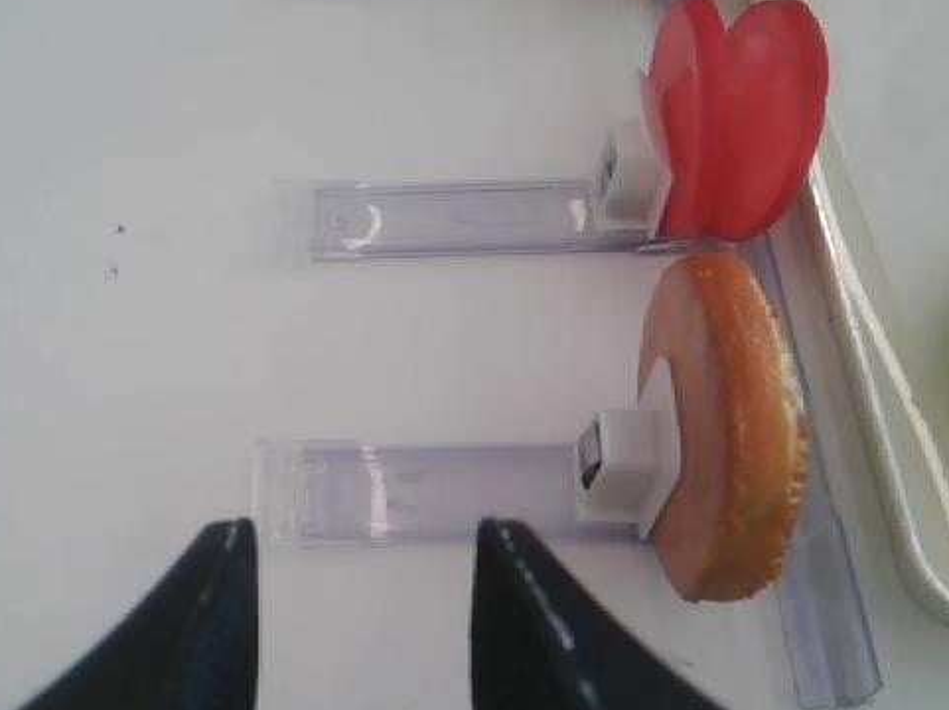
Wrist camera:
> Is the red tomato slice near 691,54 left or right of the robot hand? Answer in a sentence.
For alignment with the red tomato slice near 691,54, the direction of travel is right.
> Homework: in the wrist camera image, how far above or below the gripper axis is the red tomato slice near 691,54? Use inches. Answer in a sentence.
The gripper's vertical error to the red tomato slice near 691,54, expressed in its own frame, is 1.6 inches up.
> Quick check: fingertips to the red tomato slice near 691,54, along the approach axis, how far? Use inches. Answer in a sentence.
The gripper's remaining advance to be level with the red tomato slice near 691,54 is 8.5 inches.
